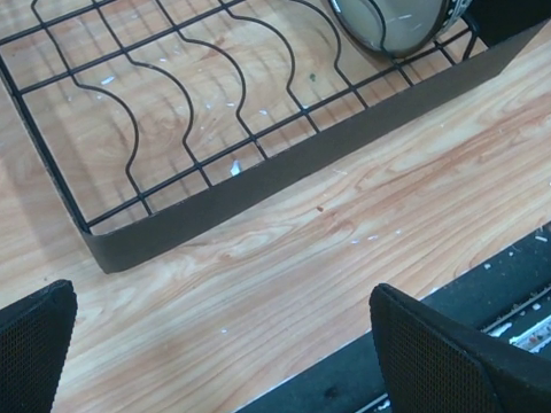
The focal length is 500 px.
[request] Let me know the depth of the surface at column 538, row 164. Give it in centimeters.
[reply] Around 33.8 cm
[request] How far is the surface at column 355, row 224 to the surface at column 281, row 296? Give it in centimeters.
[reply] Around 6.3 cm
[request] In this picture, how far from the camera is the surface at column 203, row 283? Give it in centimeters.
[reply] Around 26.9 cm
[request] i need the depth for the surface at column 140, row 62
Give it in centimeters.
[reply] Around 31.8 cm
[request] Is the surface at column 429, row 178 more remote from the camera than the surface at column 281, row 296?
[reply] Yes
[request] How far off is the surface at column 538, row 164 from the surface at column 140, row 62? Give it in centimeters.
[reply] Around 26.5 cm
